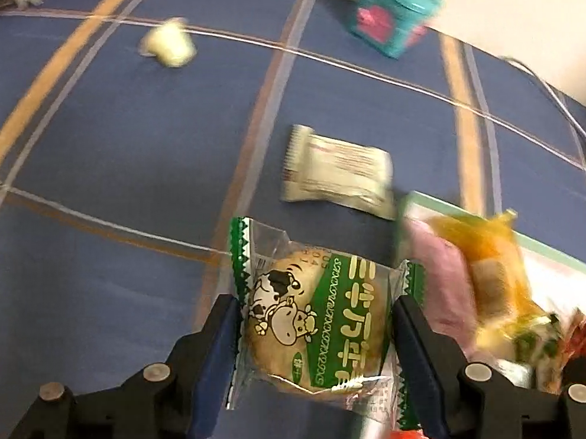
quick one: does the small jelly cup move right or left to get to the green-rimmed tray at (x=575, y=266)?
Right
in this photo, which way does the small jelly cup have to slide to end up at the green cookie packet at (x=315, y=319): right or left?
Right
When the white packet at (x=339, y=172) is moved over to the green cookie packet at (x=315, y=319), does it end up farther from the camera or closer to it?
Closer
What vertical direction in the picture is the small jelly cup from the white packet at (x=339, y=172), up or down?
Up
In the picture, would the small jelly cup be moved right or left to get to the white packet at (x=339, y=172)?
Right
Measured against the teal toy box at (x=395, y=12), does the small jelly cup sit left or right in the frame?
Left
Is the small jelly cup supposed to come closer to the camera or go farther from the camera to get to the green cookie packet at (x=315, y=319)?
Closer
